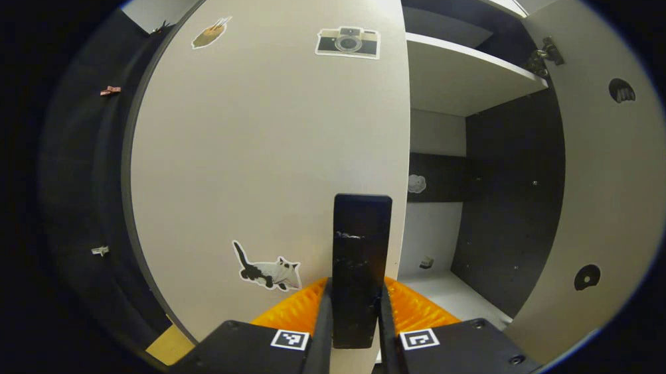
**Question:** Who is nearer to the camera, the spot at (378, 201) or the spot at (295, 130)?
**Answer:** The spot at (378, 201), by the look of it.

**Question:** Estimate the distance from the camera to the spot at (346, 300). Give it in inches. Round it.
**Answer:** About 5in from the camera.

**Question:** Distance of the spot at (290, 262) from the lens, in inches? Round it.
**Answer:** The camera is 6in from the spot at (290, 262).

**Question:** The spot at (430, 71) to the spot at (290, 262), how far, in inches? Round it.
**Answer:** Around 12in, point to point.

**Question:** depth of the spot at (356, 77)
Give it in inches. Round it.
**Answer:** That's 5in.

